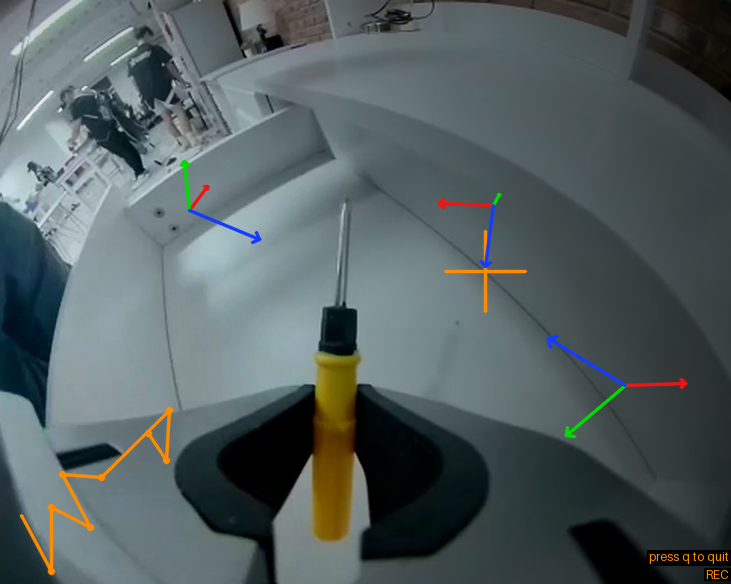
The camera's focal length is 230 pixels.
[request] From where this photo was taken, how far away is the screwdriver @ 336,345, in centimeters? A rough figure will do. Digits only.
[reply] 10
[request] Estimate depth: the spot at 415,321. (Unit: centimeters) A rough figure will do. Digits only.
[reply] 18
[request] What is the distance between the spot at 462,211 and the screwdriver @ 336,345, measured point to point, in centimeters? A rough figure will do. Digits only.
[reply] 14
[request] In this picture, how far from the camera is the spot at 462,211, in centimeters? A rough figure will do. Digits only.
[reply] 16
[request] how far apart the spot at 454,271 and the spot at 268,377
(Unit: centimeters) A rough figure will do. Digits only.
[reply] 18
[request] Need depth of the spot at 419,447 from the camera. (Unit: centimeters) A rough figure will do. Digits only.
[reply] 7
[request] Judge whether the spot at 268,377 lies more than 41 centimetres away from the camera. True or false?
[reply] False.
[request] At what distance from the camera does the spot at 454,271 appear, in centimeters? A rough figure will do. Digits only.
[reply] 19
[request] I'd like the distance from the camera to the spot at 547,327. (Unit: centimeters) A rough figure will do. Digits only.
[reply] 15
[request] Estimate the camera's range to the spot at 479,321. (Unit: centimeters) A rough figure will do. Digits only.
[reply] 17
